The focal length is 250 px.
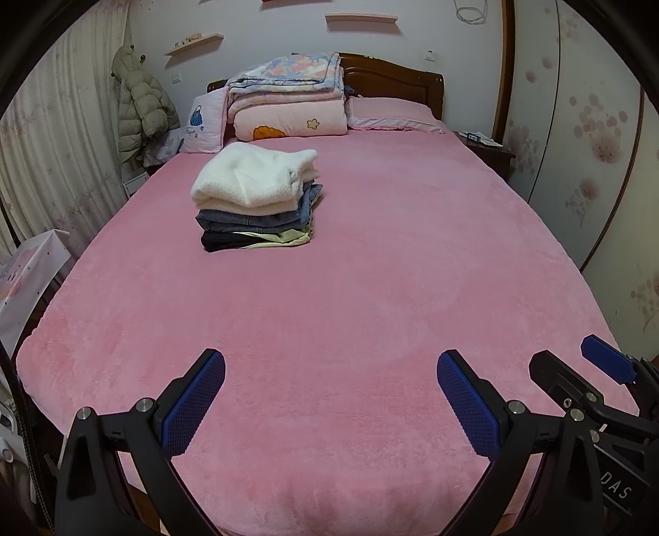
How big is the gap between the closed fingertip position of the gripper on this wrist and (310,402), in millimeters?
239

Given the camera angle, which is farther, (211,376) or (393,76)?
(393,76)

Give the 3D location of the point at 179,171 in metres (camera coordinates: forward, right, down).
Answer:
(1.008, -0.734, -0.531)

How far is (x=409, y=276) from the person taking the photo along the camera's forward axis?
1.612 ft

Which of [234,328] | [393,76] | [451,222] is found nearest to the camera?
[234,328]

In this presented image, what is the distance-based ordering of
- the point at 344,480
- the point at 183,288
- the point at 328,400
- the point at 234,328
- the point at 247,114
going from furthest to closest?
the point at 247,114
the point at 183,288
the point at 234,328
the point at 328,400
the point at 344,480

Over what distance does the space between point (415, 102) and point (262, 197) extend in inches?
64.79

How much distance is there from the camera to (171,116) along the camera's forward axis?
55.57 inches

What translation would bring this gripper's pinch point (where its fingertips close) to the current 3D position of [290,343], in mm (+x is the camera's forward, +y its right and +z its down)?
(266, -60, 68)

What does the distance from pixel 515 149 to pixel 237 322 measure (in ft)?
7.355

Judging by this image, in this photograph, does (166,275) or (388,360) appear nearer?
(388,360)

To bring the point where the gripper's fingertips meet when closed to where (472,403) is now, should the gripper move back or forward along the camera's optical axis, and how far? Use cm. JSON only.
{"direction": "back", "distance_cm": 5.8}

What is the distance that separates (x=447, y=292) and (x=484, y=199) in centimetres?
51.3

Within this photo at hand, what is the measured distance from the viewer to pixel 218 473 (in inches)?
9.57

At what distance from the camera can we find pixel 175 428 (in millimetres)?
63

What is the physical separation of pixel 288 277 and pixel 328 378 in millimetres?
226

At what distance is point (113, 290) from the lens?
0.487 metres

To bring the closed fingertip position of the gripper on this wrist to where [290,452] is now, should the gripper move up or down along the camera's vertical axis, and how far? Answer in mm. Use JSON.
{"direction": "down", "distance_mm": 190}

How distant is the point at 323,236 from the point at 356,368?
332 mm

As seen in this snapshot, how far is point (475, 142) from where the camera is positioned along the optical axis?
1.400 metres

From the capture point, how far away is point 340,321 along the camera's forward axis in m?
0.425

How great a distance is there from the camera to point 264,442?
282 millimetres

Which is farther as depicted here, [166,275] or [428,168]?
[428,168]

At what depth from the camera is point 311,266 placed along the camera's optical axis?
52.2 cm

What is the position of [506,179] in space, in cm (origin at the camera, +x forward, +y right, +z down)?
(160.2, 147.3, -82.7)

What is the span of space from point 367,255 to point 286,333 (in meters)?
0.247

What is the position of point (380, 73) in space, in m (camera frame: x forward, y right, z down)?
(1.330, 0.367, -1.466)
